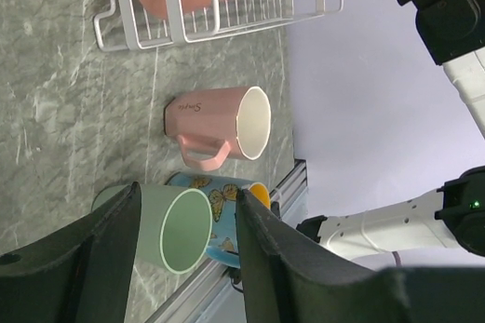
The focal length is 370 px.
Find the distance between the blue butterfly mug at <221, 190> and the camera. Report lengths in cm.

Around 41.3 centimetres.

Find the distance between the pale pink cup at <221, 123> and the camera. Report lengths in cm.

Around 38.6 centimetres.

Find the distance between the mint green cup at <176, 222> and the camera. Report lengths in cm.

Around 36.5 centimetres.

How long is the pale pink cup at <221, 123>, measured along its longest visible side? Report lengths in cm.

Around 12.5 centimetres.

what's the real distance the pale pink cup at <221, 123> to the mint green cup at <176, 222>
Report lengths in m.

Around 0.113 metres.

